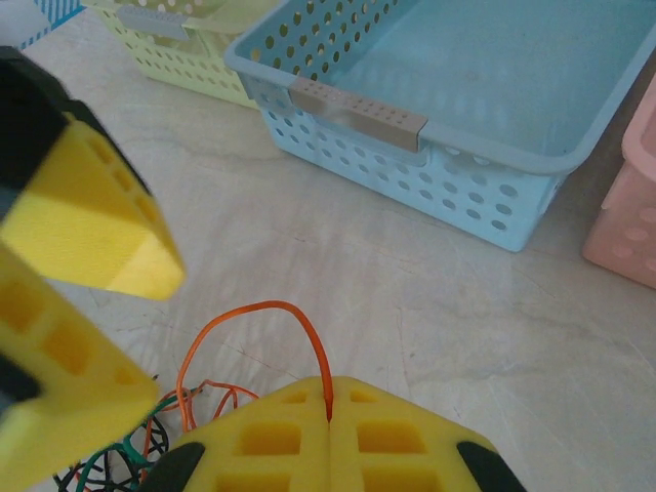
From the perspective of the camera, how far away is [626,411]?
0.178 meters

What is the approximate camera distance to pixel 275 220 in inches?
10.91

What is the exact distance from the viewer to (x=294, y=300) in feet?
0.791

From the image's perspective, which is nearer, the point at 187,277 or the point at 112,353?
the point at 112,353

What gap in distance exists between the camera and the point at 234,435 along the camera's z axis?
6.7cm

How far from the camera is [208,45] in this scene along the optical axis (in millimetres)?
297

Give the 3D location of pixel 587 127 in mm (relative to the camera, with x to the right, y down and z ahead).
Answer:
(174, -79, 262)

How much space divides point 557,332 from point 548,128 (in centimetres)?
14.4

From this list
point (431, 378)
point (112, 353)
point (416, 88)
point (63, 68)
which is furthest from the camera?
point (63, 68)

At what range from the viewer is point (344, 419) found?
0.232 feet

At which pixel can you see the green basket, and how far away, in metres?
(185, 50), 0.321 metres

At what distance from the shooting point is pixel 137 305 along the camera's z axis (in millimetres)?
262

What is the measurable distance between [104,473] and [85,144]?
0.176 metres

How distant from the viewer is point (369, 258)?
24.6cm

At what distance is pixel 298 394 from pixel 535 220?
0.543 feet

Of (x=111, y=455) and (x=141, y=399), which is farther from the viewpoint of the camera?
(x=111, y=455)

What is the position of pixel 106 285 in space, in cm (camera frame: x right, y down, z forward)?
(-7.7, 1.3, 14.1)

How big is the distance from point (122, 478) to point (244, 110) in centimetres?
28.1
